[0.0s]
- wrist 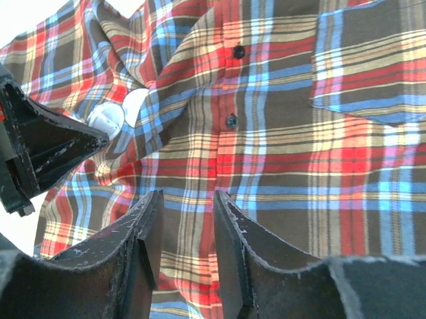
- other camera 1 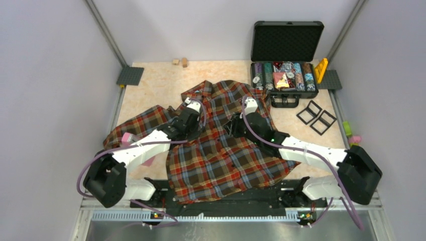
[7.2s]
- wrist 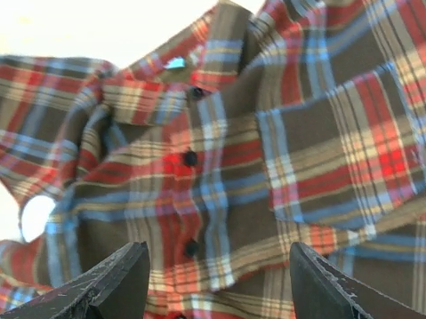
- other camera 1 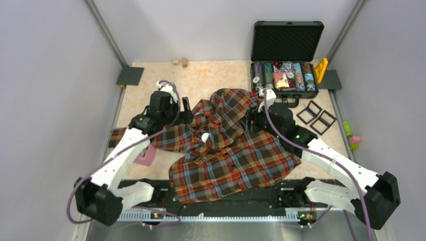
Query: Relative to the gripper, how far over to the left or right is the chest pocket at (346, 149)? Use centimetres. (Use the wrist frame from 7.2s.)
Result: Taken left-right from the claw, the chest pocket at (346, 149) is located 10.0 cm right.
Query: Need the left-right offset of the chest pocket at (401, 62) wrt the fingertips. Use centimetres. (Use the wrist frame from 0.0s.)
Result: Centering the tool tip on the chest pocket at (401, 62) calls for a sideways translation of 16.2 cm right.
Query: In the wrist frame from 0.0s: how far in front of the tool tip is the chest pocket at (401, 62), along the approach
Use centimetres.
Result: The approach-axis offset between the TCP and the chest pocket at (401, 62) is 11.8 cm.
